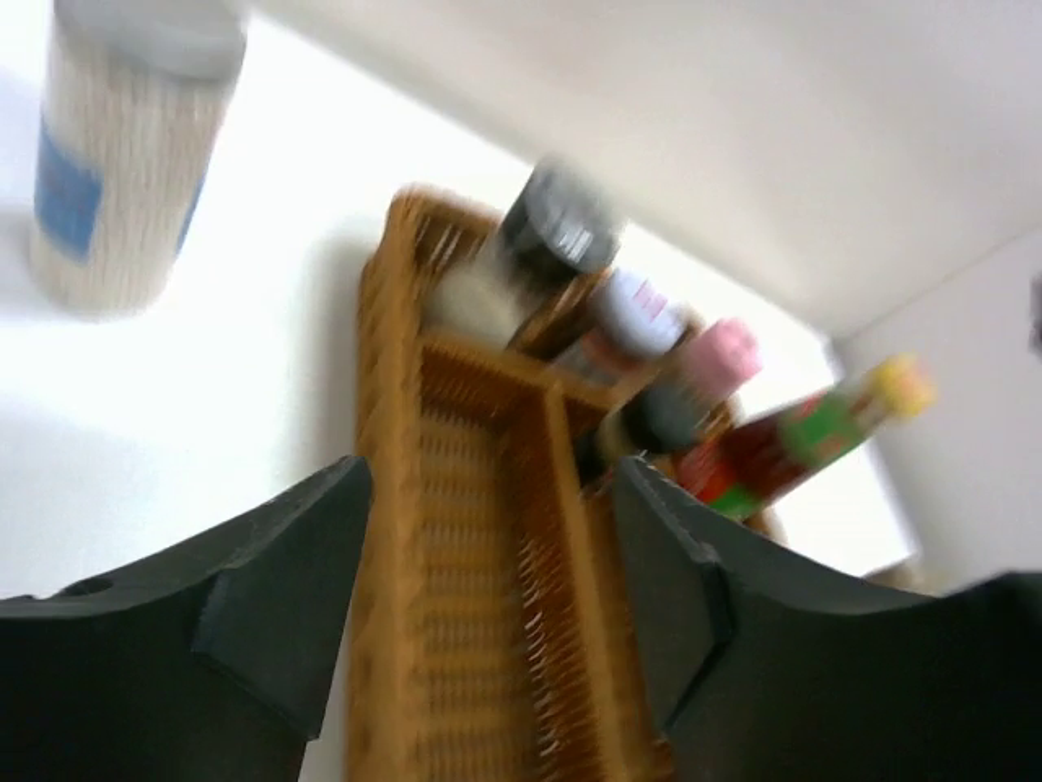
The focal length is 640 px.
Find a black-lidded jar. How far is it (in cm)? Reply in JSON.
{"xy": [660, 422], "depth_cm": 32.8}
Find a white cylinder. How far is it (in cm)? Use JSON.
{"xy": [142, 72], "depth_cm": 20.5}
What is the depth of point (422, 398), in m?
0.372
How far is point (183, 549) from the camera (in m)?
0.089
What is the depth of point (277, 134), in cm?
43.6
